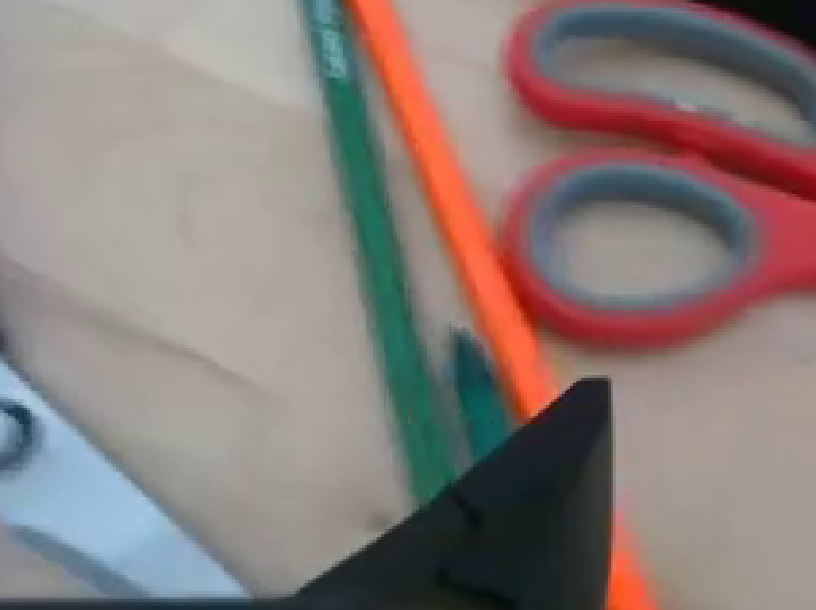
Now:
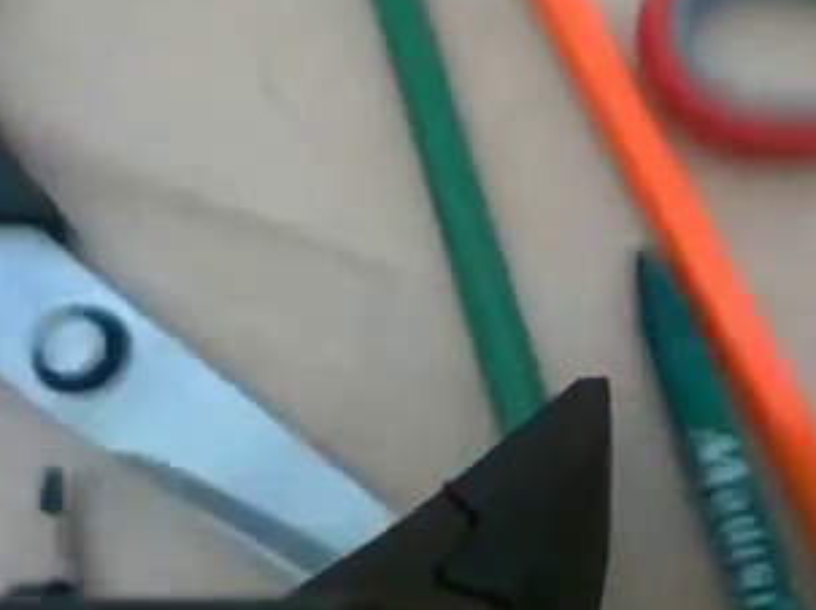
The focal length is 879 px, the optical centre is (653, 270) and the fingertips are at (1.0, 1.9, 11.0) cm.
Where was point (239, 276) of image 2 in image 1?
[144, 388]
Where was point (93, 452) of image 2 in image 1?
out of view
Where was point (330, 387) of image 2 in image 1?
[212, 491]
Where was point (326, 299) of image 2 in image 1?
[218, 414]
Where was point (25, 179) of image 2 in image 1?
out of view
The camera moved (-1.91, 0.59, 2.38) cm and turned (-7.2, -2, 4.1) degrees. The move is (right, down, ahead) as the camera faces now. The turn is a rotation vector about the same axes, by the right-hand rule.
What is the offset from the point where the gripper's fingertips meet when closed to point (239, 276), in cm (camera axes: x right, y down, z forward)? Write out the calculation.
In image 1: (144, 388)
Lens distortion: too large to triangulate
Depth by eye: about 12.2 cm
Right of the camera = (x - centre x) * depth / focal length = (239 - 653) * 12.2 / 879 = -5.7 cm
Down from the camera = (y - centre y) * depth / focal length = (276 - 270) * 12.2 / 879 = 0.1 cm
Offset = (right, down, depth) - fingertips = (-5.7, 0.1, 12.2) - (1.0, 1.9, 11.0) = (-6.7, -1.8, 1.2) cm
Between the fingers? no
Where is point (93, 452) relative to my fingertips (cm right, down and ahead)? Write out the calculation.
In image 1: out of view, so can't triangulate
Depth by eye: about 11.3 cm
Right of the camera = (x - centre x) * depth / focal length = (93 - 653) * 11.3 / 879 = -7.2 cm
Down from the camera = (y - centre y) * depth / focal length = (452 - 270) * 11.3 / 879 = 2.3 cm
Offset = (right, down, depth) - fingertips = (-7.2, 2.3, 11.3) - (1.0, 1.9, 11.0) = (-8.2, 0.4, 0.3) cm
Between the fingers? no
